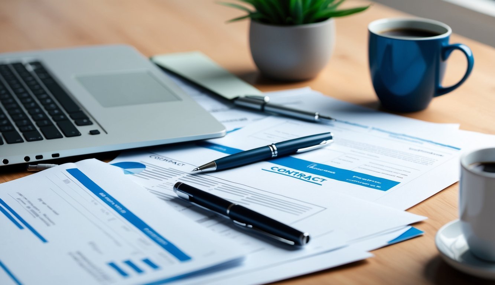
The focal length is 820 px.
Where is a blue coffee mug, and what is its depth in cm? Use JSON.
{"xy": [411, 62], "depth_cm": 82.7}
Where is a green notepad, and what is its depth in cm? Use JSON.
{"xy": [205, 73], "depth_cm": 96.0}
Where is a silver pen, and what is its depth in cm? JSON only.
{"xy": [279, 109], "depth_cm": 85.6}
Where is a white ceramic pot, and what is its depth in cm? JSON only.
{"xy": [292, 49], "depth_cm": 91.8}
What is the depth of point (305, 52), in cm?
92.5
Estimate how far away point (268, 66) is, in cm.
94.7
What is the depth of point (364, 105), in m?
0.891
